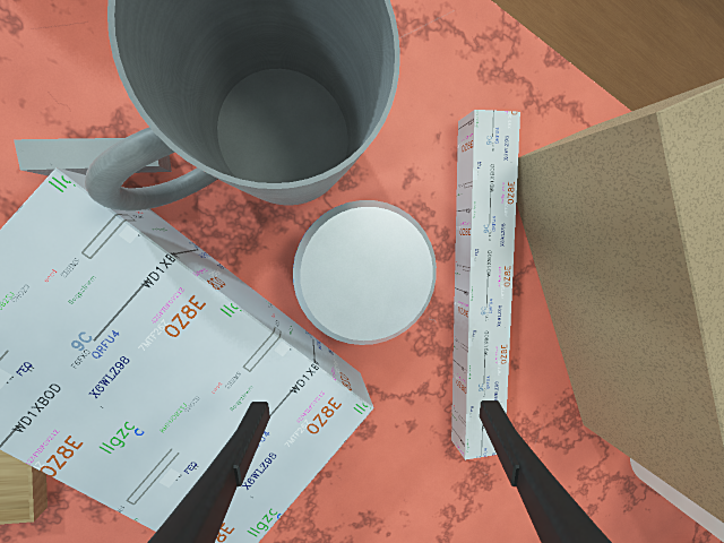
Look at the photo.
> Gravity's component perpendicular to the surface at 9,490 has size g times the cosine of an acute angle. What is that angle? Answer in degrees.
0
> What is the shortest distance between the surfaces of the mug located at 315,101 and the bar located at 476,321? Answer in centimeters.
7.4
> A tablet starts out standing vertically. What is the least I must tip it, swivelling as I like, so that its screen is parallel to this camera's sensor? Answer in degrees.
77
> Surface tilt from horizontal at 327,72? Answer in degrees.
88
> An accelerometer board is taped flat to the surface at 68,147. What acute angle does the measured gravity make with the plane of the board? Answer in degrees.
90
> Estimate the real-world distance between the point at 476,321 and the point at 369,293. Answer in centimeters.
8.2
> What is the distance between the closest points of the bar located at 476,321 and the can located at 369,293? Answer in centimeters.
2.8
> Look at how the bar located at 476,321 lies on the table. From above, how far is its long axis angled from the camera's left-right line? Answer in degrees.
89
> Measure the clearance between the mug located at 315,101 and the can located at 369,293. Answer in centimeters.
1.0
